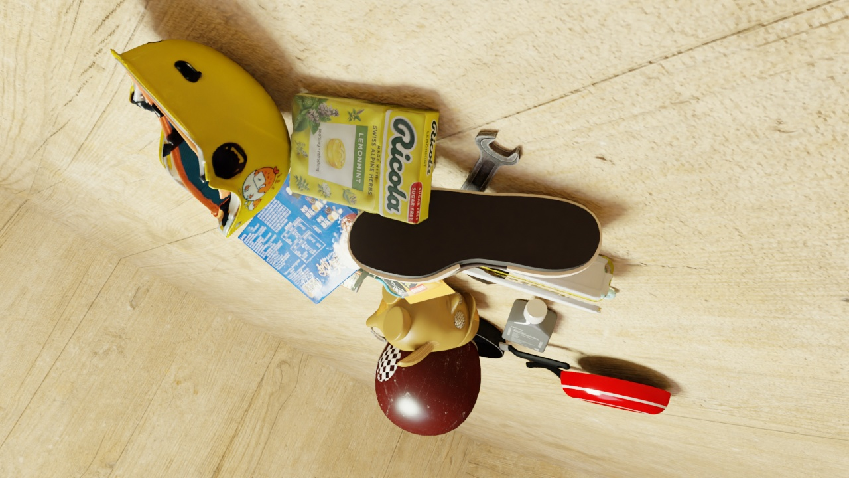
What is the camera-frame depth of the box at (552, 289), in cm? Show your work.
Edge pixels: (464, 273), (610, 259)
Real size across the line of sight ≈ 19.8 cm
Size in the image = √((610 − 464)² + (273 − 259)²) = 147 px
Focal length ≈ 610 px
Depth = focal length × real size / size in the image = 610 × 19.8 / 147 = 82.2 cm
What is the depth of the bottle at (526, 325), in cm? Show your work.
Edge pixels: (540, 299), (523, 346)
Real size across the line of sight ≈ 8.9 cm
Size in the image = √((540 − 523)² + (346 − 299)²) = 50 px
Depth = focal length × real size / size in the image = 610 × 8.9 / 50 = 108.6 cm
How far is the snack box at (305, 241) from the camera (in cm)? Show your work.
Edge pixels: (272, 198), (357, 270)
Real size across the line of sight ≈ 15.4 cm
Size in the image = √((357 − 272)² + (270 − 198)²) = 111 px
Depth = focal length × real size / size in the image = 610 × 15.4 / 111 = 84.6 cm
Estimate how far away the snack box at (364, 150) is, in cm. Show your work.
Edge pixels: (290, 147), (434, 169)
Real size across the line of sight ≈ 16.3 cm
Size in the image = √((434 − 290)² + (169 − 147)²) = 146 px
Depth = focal length × real size / size in the image = 610 × 16.3 / 146 = 68.1 cm
